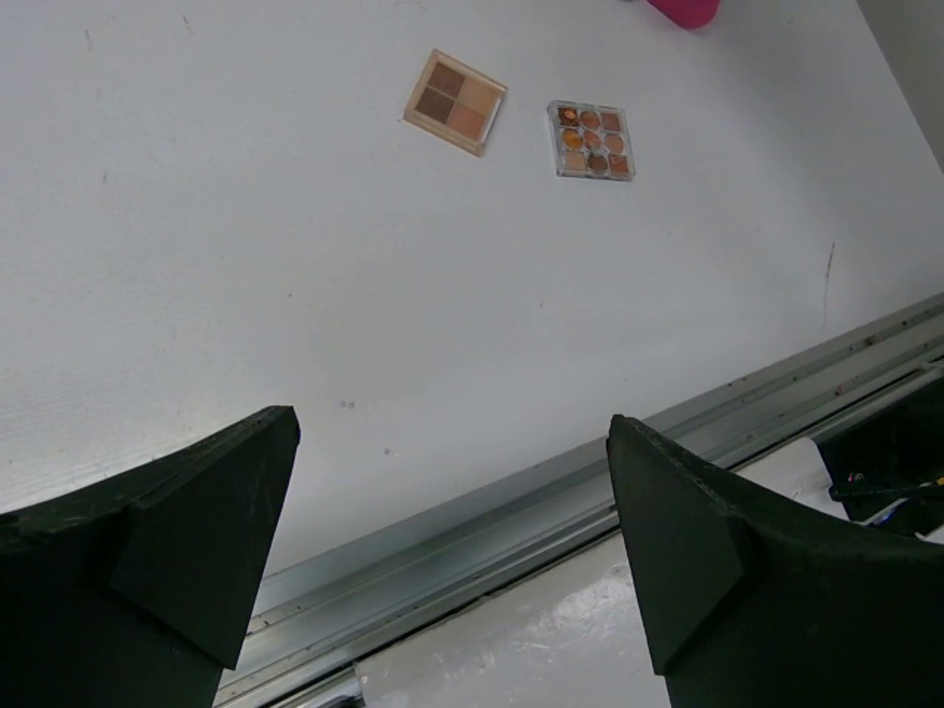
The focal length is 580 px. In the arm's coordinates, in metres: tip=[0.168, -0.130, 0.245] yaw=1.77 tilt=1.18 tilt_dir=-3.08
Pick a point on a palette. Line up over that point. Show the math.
Palette: at (587, 133)
Where the gripper would land: (343, 482)
Offset right in the image ≈ 0.183 m
Offset up in the image ≈ 0.297 m
Image right, in the arm's axes = (cos(yaw), sin(yaw)) = (cos(1.77), sin(1.77)) = (-0.198, 0.980)
Image up, in the arm's axes = (-sin(yaw), cos(yaw)) = (-0.980, -0.198)
Move = offset right × image right + offset up × image up = 0.183 × (-0.198, 0.980) + 0.297 × (-0.980, -0.198) = (-0.327, 0.121) m
Target = tip + move = (0.168, -0.130) + (-0.327, 0.121) = (-0.159, -0.009) m
Distance to move = √((-0.327)² + 0.121²) = 0.349 m
Lined up before the move (within 0.02 m)? 0.349 ≥ 0.02, so no
